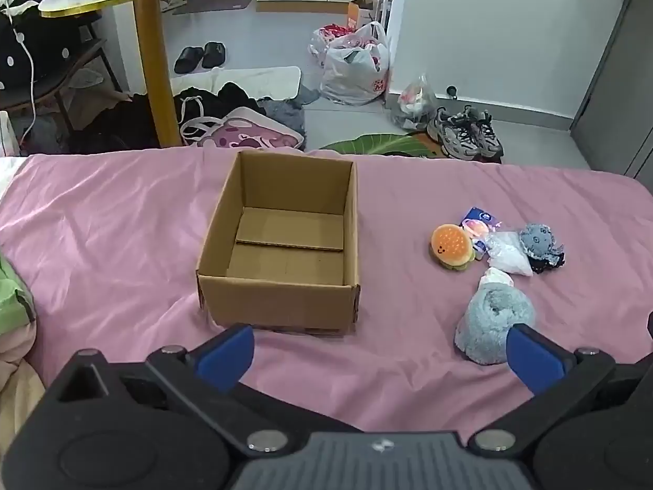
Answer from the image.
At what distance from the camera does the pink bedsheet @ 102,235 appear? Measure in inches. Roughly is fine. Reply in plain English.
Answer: Along the camera's viewing axis, the pink bedsheet @ 102,235 is 18 in out.
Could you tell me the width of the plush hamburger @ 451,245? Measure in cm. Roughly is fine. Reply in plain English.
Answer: For the plush hamburger @ 451,245, the width is 6 cm.
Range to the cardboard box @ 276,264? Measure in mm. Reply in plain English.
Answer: The cardboard box @ 276,264 has a depth from the camera of 474 mm.
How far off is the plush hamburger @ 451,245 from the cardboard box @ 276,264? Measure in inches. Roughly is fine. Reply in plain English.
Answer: A straight line from the cardboard box @ 276,264 to the plush hamburger @ 451,245 would be 9 in long.
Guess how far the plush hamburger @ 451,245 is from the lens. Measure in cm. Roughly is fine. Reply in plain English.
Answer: The depth of the plush hamburger @ 451,245 is 50 cm.
